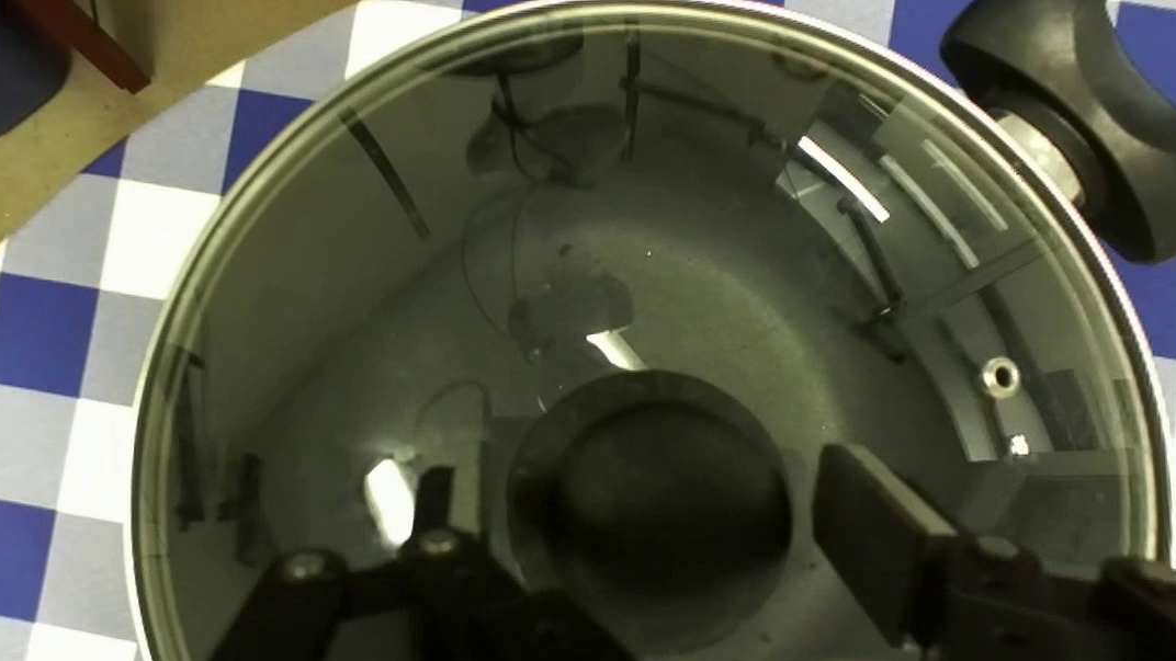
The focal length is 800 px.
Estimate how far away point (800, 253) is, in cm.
27.3
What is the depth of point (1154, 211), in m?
0.195
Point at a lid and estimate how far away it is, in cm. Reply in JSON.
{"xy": [618, 206], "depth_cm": 28.4}
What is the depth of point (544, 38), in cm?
20.4
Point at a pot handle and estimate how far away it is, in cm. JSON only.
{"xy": [1037, 61], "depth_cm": 19.6}
